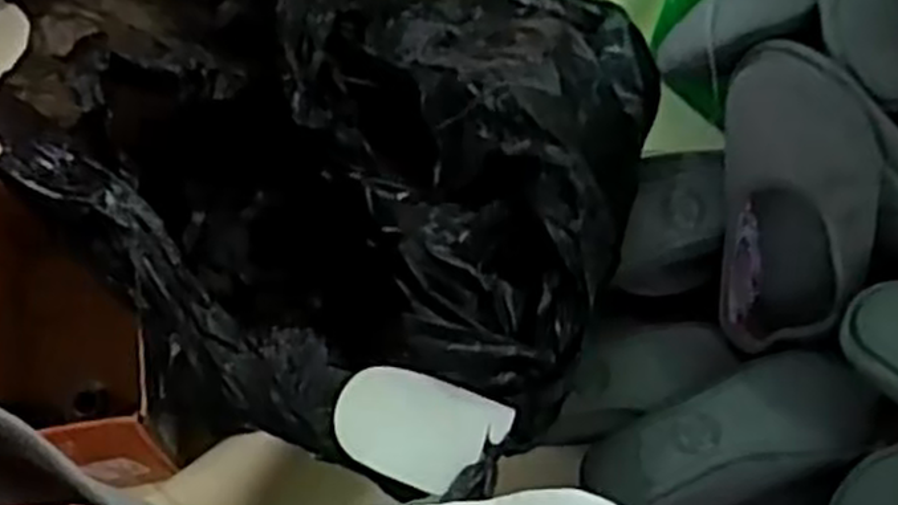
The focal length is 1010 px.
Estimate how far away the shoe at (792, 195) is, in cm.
73.1
